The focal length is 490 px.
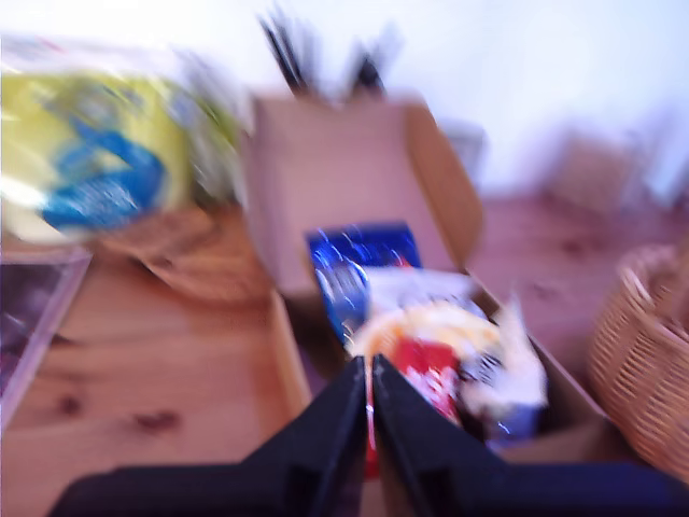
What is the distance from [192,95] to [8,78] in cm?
17.7

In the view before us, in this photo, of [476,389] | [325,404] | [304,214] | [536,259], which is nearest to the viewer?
[325,404]

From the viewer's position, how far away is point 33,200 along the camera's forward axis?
1.828 feet

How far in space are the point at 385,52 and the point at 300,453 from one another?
2.214ft

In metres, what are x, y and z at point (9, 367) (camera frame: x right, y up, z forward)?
(-0.289, -0.087, 0.411)

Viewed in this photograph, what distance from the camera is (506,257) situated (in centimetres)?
70.3

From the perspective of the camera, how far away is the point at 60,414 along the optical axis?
37.7 centimetres

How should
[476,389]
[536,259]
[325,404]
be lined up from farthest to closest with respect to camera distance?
1. [536,259]
2. [476,389]
3. [325,404]

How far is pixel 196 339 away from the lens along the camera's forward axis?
0.47 m

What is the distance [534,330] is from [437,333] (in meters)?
0.20

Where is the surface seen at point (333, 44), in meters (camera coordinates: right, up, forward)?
(-0.025, 0.293, 0.653)

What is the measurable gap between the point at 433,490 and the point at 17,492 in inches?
14.18

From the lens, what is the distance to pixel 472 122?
0.75m

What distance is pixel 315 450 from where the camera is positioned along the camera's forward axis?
8.3cm

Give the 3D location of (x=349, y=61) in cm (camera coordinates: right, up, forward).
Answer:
(-0.4, 27.7, 66.8)

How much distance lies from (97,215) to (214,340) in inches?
9.52

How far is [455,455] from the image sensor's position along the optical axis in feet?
0.26

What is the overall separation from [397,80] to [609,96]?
13.80 inches

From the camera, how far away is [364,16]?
0.64 meters

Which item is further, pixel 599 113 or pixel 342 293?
pixel 599 113

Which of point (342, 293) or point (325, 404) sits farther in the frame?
point (342, 293)

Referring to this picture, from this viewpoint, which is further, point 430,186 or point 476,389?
point 430,186

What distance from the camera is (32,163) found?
53.4 centimetres
